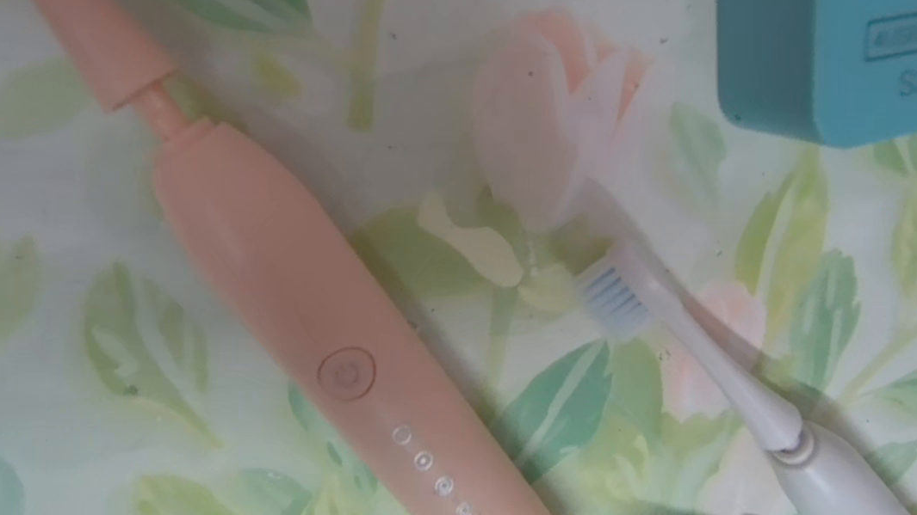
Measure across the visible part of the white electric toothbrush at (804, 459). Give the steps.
Physical span ≈ 2.0 cm
Opposite edges: (781, 484), (832, 432)
Apparent span = sqrt((832 - 781)^2 + (484 - 432)^2) = 73 px
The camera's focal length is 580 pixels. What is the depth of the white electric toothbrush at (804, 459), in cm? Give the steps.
Distance from the camera = focal length * physical span / apparent span = 580 * 2.0 / 73 = 15.9 cm
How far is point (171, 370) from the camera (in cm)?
12.4
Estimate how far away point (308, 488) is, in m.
0.14
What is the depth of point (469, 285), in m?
0.14
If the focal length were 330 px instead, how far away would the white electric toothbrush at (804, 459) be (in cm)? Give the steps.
Distance from the camera = focal length * physical span / apparent span = 330 * 2.0 / 73 = 9.0 cm
